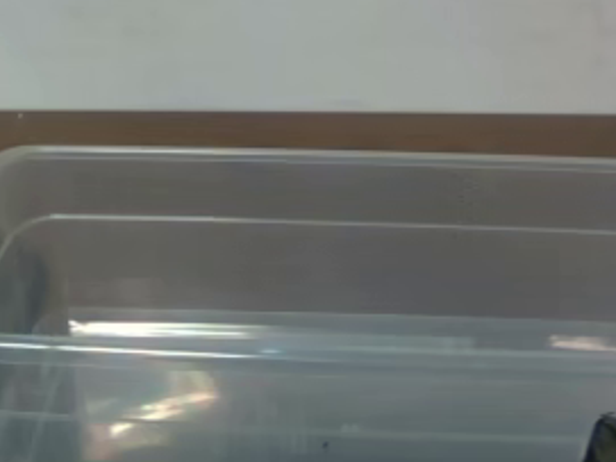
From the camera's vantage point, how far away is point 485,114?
64.9 cm

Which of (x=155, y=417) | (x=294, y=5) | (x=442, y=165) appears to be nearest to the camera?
(x=155, y=417)

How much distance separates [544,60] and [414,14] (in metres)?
0.117

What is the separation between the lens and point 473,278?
36.0 centimetres

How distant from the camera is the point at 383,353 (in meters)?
0.224

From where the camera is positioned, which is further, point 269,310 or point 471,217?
point 269,310

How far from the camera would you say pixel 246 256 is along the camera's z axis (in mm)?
344

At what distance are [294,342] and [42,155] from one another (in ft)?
0.486

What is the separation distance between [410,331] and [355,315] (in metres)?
0.028

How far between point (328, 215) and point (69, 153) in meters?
0.117

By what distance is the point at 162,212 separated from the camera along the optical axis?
32.7 centimetres

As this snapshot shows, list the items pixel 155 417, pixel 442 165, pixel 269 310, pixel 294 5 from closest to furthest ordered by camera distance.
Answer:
pixel 155 417 < pixel 442 165 < pixel 269 310 < pixel 294 5

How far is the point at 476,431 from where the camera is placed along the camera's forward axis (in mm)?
238

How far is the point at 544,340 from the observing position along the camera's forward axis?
377 mm

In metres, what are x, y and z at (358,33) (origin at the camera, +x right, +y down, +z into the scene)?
(0.038, -0.160, 0.601)

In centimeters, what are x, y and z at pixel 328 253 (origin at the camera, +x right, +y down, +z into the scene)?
(0.8, 1.0, 34.6)

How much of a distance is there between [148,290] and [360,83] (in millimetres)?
334

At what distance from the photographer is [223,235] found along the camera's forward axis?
336 mm

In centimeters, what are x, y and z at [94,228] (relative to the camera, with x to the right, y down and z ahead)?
(-9.8, -0.1, 32.7)

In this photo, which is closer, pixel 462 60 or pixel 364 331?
pixel 364 331

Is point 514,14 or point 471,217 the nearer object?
point 471,217

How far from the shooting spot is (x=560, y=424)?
23.9cm

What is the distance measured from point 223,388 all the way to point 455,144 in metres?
0.413
